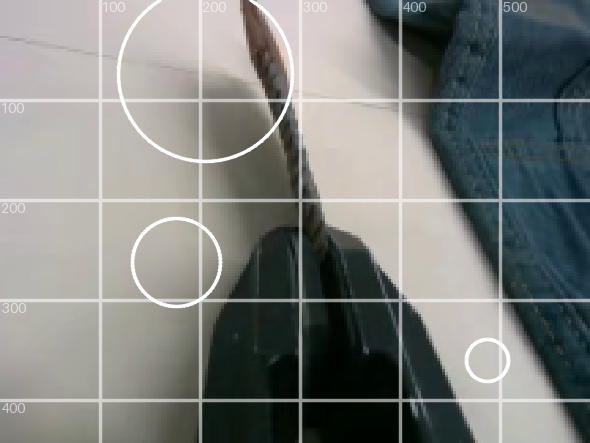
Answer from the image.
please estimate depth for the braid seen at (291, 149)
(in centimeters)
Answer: 9.0 centimeters
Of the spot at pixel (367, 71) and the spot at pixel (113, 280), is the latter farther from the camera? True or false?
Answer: false
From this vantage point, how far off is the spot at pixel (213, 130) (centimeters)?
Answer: 12.1 centimeters
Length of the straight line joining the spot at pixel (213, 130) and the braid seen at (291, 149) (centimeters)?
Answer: 4.2 centimeters
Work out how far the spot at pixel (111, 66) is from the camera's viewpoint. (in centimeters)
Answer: 12.9 centimeters
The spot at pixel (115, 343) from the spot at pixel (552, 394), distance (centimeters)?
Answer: 11.1 centimeters
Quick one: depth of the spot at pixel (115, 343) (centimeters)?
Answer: 7.8 centimeters
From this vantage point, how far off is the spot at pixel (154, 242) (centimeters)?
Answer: 9.3 centimeters
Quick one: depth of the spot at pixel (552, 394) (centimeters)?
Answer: 9.5 centimeters
